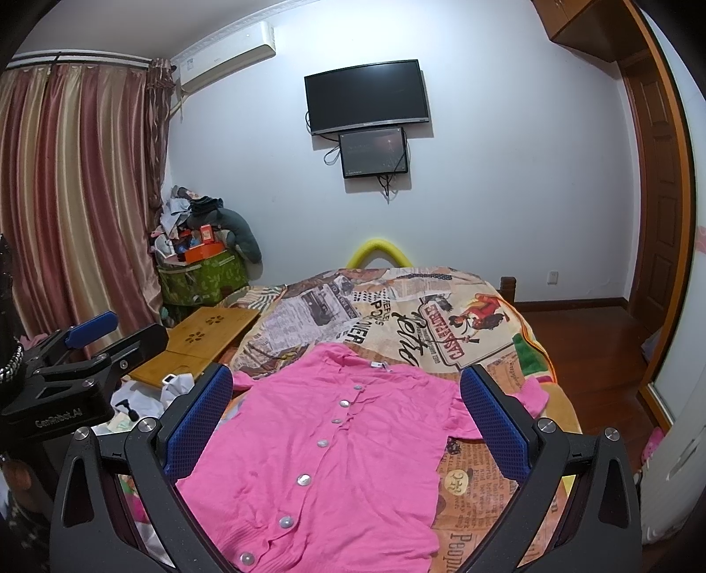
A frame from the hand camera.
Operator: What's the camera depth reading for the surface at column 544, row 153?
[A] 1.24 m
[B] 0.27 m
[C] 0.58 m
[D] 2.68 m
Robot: [A] 1.24 m
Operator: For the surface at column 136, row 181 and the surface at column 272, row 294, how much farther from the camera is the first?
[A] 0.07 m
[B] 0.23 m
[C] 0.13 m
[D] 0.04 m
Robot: [B] 0.23 m
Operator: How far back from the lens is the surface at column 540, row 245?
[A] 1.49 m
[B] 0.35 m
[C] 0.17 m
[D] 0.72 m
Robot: [A] 1.49 m
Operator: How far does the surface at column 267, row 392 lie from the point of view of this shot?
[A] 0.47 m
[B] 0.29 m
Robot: [A] 0.47 m
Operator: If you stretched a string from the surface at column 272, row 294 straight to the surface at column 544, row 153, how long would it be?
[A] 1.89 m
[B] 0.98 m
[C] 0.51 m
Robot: [A] 1.89 m
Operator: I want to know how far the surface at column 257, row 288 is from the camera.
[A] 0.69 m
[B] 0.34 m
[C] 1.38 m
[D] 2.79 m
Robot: [C] 1.38 m
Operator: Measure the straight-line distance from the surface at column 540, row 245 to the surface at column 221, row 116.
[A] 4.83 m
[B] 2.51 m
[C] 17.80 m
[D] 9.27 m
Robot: [B] 2.51 m
